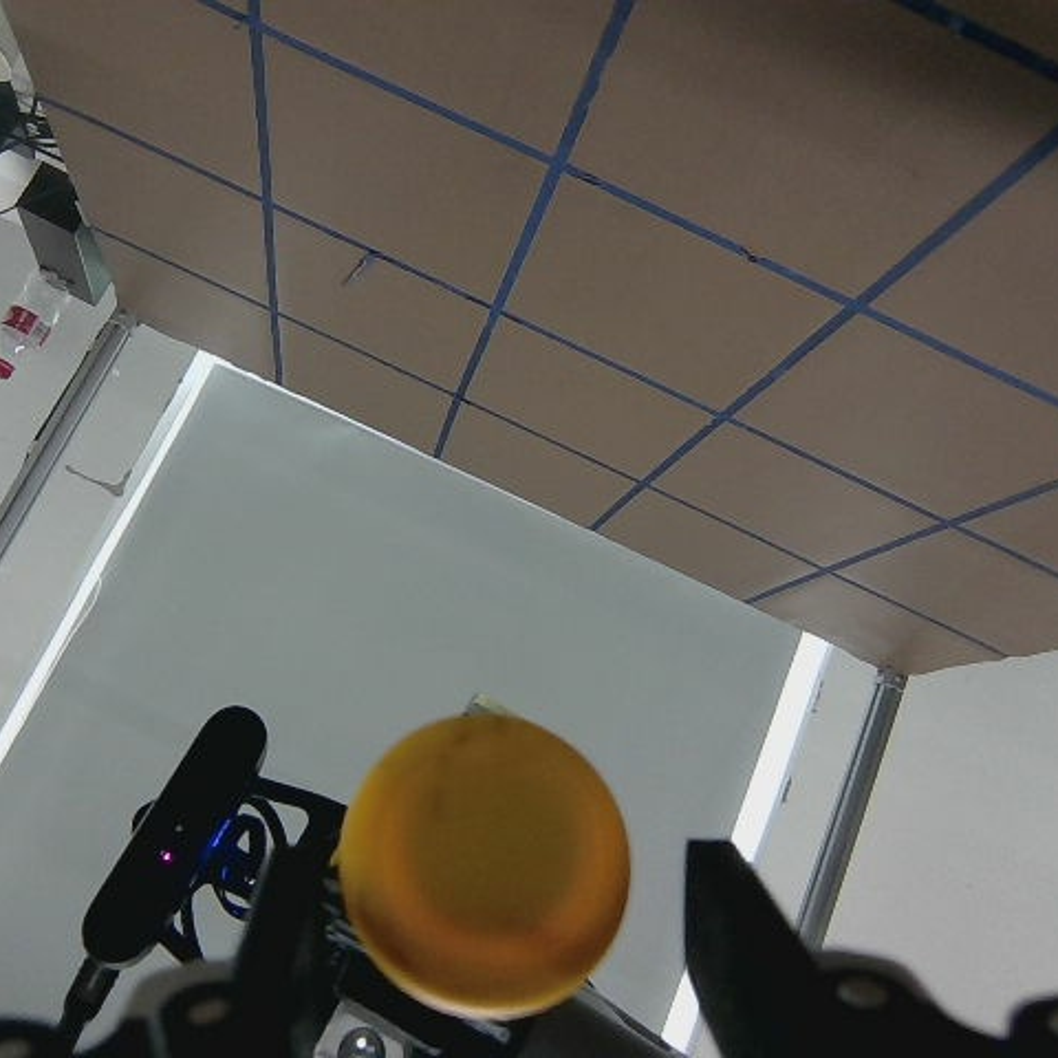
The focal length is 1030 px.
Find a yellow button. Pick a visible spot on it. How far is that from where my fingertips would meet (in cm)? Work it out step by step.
Where the fingertips would meet: at (498, 898), depth: about 16.0 cm
Yellow button: at (486, 847), depth: about 16.8 cm
Forward = object depth - fingertip depth = 16.8 - 16.0 = 0.8 cm
Right of the fingertips: about -0.1 cm
Down from the fingertips: about -0.5 cm
Distance = sqrt(forward^2 + right^2 + down^2) = sqrt(0.8^2 + (-0.1)^2 + (-0.5)^2) = 0.9 cm
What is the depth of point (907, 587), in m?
1.16
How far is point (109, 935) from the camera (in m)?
0.34
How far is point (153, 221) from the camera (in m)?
1.11
